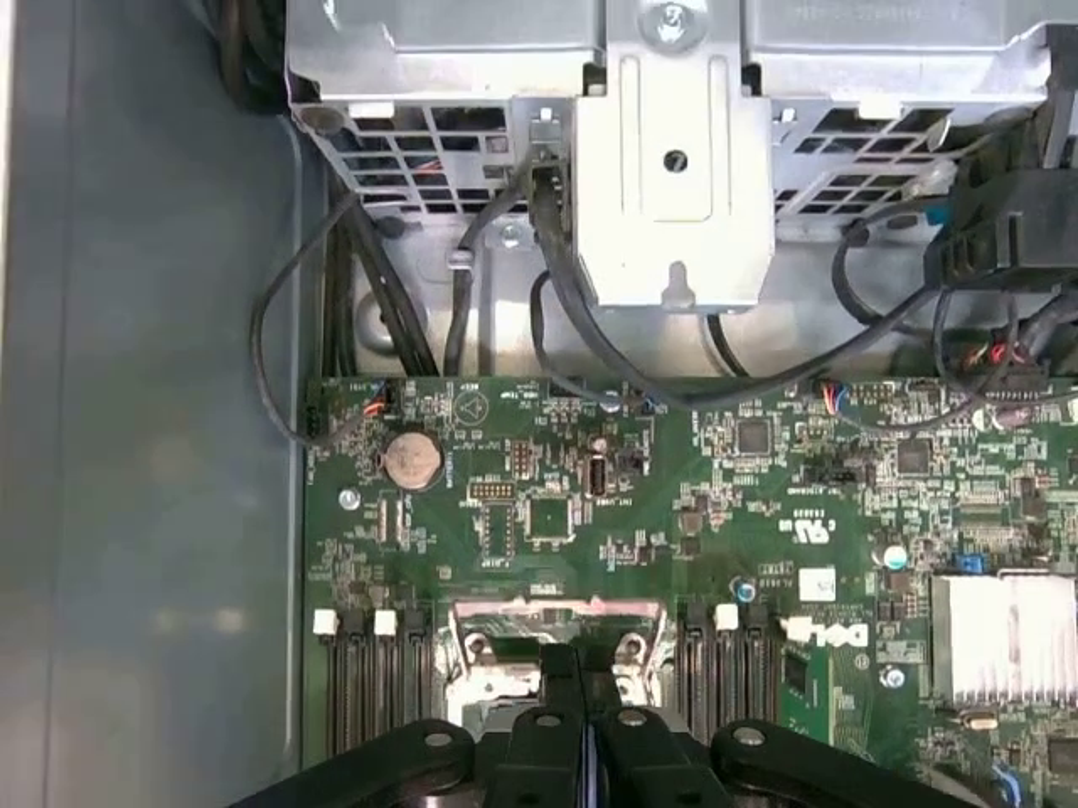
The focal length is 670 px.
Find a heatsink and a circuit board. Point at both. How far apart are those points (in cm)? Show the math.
Heatsink: at (1004, 632), depth ≈ 22.8 cm
Circuit board: at (768, 546), depth ≈ 24.0 cm
Gap across the image ≈ 8.3 cm
Depth gap = 24.0 - 22.8 = 1.2 cm
Straight-line distance = √(gap across the image² + depth gap²) = √(8.3² + 1.2²) = 8.4 cm
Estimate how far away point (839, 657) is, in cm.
23.8
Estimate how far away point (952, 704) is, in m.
0.23
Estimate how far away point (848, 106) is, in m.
0.17
